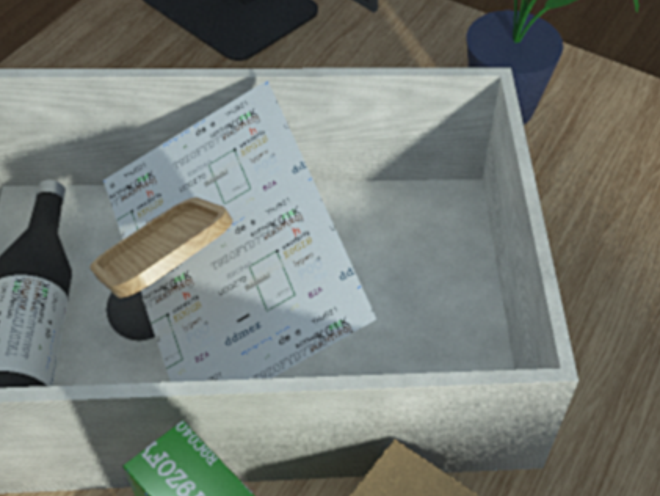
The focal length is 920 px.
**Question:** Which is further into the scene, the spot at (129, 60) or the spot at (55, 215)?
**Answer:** spot at (129, 60)

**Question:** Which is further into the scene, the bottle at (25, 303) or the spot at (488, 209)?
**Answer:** spot at (488, 209)

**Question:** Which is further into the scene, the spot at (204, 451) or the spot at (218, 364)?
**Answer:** spot at (218, 364)

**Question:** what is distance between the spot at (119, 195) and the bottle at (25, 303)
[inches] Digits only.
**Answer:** 5.9

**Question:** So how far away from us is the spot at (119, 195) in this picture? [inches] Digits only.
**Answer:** 39.6

